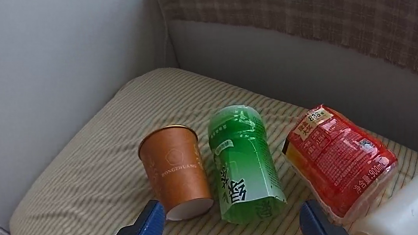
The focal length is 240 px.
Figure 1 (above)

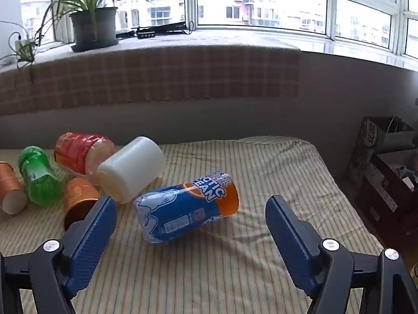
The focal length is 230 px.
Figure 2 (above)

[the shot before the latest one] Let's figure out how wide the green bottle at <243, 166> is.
~6 cm

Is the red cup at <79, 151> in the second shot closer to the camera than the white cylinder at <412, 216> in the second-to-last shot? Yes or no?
no

